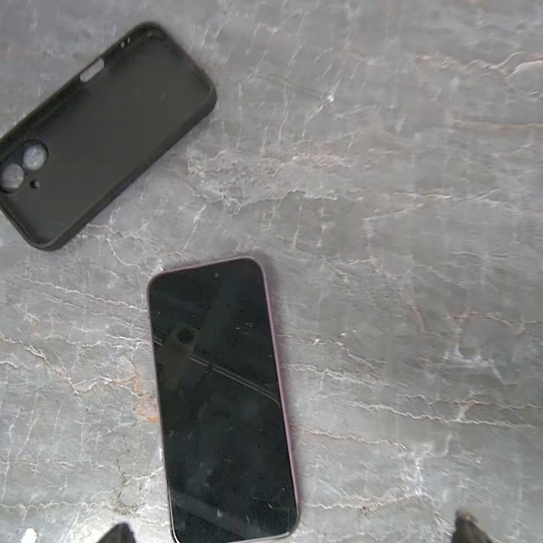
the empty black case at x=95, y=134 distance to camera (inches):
9.9
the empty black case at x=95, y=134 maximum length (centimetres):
15.4
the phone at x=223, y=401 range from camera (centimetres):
21.5
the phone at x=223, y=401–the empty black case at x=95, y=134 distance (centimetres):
18.4
